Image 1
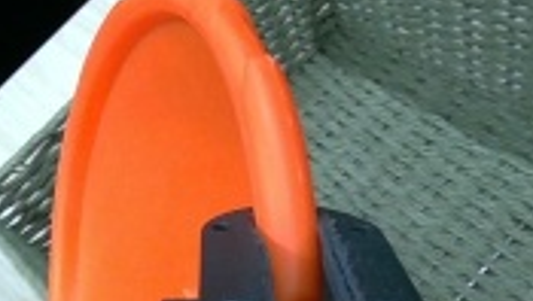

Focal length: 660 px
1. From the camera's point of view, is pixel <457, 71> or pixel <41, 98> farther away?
pixel <41, 98>
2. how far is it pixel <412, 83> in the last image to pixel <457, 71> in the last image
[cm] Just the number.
2.9
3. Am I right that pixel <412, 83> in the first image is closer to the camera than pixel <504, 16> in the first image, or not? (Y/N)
N
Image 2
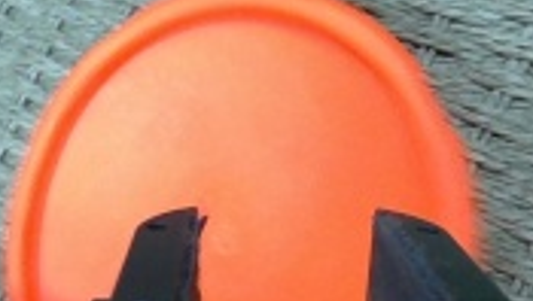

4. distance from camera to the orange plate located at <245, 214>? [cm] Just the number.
18.8
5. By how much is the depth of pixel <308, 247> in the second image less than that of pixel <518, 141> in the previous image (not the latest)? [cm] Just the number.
19.9
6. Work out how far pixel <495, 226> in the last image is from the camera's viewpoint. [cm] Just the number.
18.5
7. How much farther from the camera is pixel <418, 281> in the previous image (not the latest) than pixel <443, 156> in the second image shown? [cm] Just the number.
18.2
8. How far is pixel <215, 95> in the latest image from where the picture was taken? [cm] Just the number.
19.6
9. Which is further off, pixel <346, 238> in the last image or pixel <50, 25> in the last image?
pixel <50, 25> in the last image
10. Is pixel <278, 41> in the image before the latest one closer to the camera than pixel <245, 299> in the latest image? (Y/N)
N
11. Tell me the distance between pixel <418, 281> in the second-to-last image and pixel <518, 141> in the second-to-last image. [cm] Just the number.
9.9
